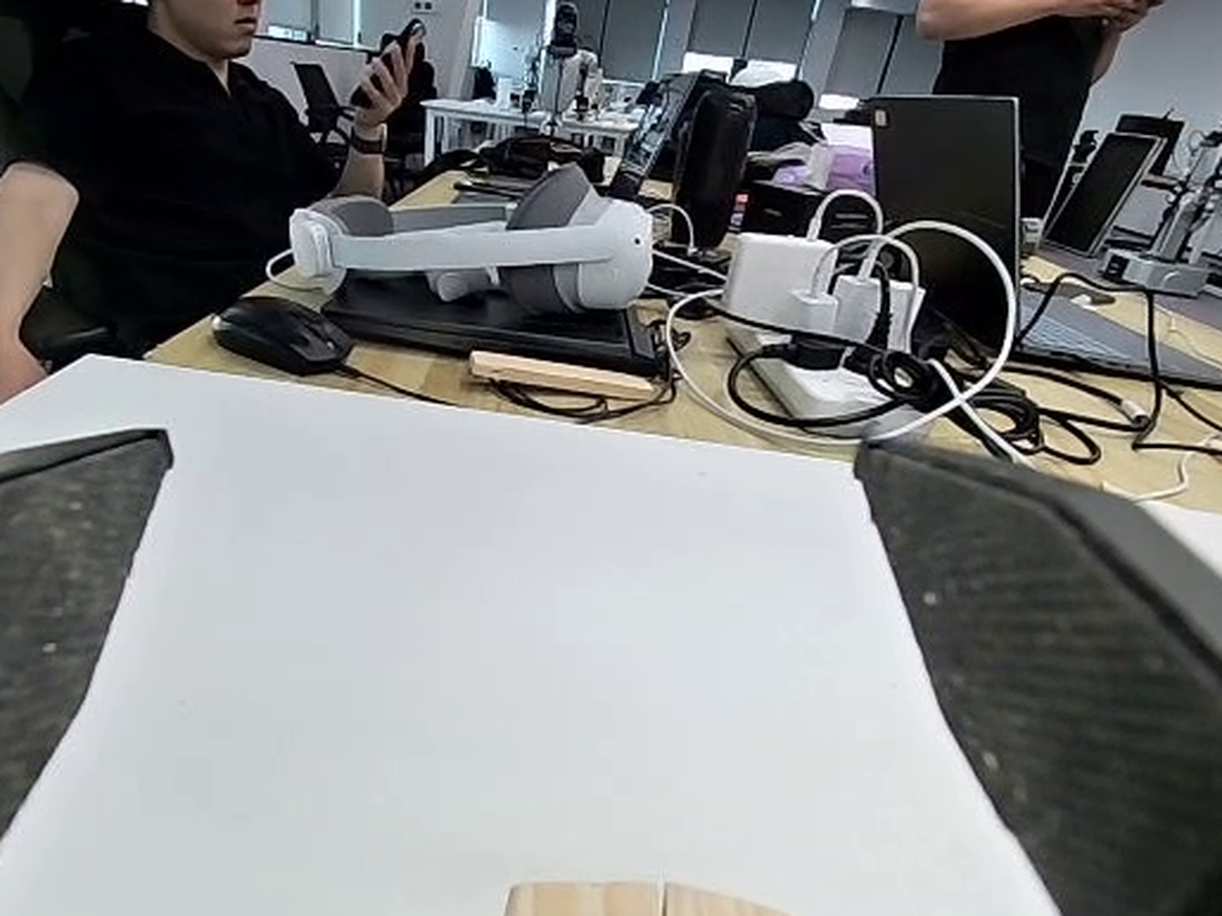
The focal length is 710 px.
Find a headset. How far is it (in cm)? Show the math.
Position in the image: (573, 250)
Edges: (293, 239), (651, 239)
Size in the image = 651 - 293 = 358 px
Physical size ≈ 28.0 cm
Distance from the camera = focal length · physical size / size in the image = 710 · 28.0 / 358 = 55.5 cm
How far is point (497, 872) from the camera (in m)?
0.202
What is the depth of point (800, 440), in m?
0.487
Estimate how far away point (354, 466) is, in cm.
38.8
